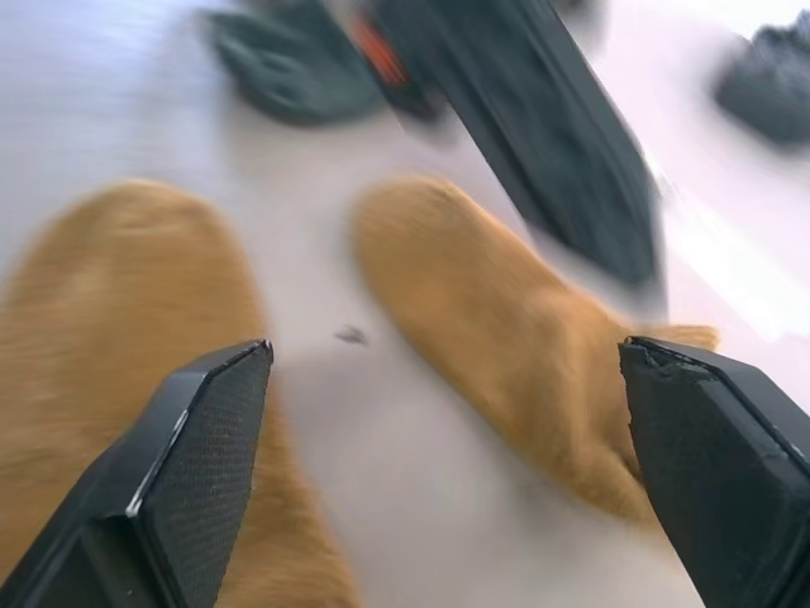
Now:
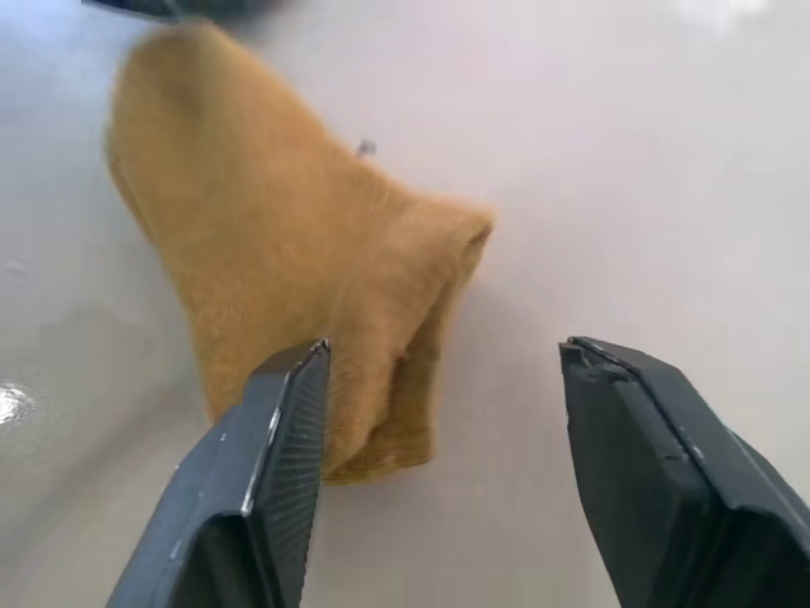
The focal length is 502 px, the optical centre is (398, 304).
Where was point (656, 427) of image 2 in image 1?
on the gripper
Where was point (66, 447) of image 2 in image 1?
out of view
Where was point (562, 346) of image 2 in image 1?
on the gripper
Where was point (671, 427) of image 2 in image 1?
on the gripper
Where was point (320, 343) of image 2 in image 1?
on the gripper
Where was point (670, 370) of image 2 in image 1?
on the gripper
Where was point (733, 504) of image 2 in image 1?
on the gripper
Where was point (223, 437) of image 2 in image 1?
on the gripper
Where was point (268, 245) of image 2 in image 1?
hidden
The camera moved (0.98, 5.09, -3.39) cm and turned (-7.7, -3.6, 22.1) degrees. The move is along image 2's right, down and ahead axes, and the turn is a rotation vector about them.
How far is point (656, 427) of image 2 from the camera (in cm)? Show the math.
Match in image 1: it moves with the camera, so can't triangulate
Depth ≈ 6.6 cm
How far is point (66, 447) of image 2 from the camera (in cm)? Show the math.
Match in image 1: out of view, so can't triangulate
Depth ≈ 13.8 cm
